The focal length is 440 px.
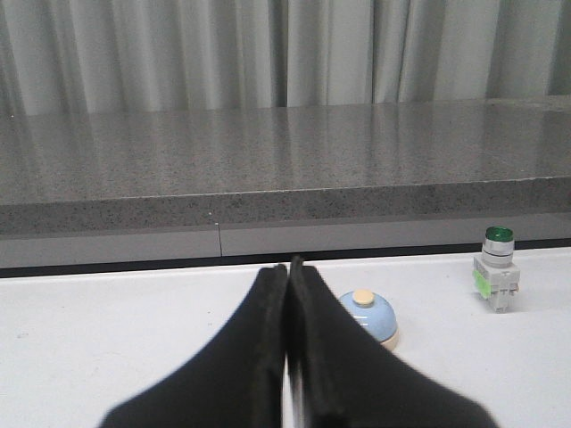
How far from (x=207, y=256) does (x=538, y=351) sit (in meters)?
0.364

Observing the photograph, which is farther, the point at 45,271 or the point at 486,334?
the point at 45,271

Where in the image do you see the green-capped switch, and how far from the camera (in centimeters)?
[497, 281], 42.2 centimeters

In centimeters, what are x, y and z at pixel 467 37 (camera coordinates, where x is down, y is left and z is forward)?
(-37.9, -44.1, 107.0)

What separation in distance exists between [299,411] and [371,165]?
0.519 metres

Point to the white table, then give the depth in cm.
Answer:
[108,339], 42.1 cm

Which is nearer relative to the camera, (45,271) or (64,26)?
(45,271)

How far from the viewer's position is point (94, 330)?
43.5 centimetres

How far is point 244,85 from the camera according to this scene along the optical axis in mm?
1084

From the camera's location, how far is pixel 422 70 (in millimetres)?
1089

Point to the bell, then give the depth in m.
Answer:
(368, 314), 0.389 m

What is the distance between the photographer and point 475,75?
1090 mm

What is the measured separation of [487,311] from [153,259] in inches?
15.01

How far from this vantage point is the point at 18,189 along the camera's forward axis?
553 mm

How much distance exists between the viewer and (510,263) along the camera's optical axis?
0.425 meters

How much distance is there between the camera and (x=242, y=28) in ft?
3.396

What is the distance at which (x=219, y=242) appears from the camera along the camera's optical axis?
1.781ft

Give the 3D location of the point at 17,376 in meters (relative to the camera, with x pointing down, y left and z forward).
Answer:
(0.157, 0.232, 0.379)

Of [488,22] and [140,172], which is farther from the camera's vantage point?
[488,22]

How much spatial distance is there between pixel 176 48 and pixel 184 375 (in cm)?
108.1
